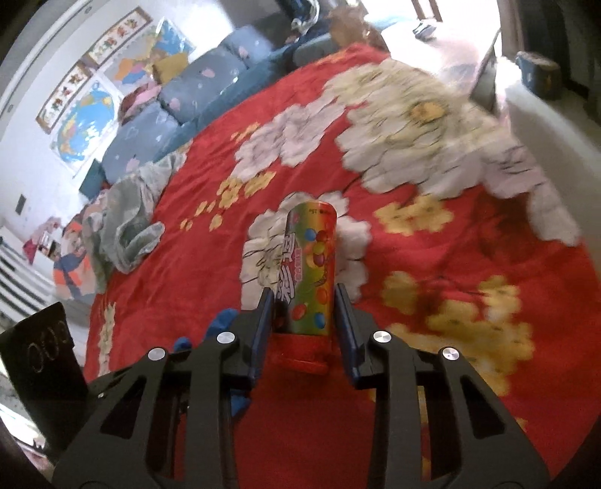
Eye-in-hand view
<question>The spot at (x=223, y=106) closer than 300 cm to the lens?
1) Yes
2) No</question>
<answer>1</answer>
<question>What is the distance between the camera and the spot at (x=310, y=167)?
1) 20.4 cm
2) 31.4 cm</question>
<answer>1</answer>
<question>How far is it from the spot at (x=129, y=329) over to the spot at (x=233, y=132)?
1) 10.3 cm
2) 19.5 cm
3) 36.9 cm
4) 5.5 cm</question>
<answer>3</answer>
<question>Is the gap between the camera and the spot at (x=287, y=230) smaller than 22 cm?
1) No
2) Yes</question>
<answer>2</answer>
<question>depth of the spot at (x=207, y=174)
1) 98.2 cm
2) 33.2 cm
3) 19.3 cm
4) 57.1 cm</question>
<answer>2</answer>
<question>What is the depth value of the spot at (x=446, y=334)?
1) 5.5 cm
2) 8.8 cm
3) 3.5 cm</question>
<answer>2</answer>
